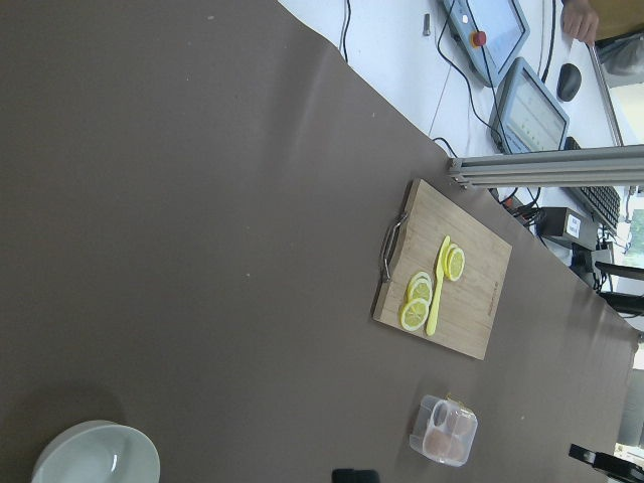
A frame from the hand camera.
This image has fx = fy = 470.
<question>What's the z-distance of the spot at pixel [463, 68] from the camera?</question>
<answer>~99.6 centimetres</answer>
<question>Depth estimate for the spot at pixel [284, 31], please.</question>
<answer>~58.7 centimetres</answer>
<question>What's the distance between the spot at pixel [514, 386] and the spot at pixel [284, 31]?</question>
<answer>~88.5 centimetres</answer>
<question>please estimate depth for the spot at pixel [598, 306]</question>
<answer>~133.1 centimetres</answer>
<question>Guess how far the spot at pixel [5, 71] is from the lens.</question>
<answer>~40.7 centimetres</answer>
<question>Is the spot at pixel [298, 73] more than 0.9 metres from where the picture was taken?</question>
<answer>no</answer>
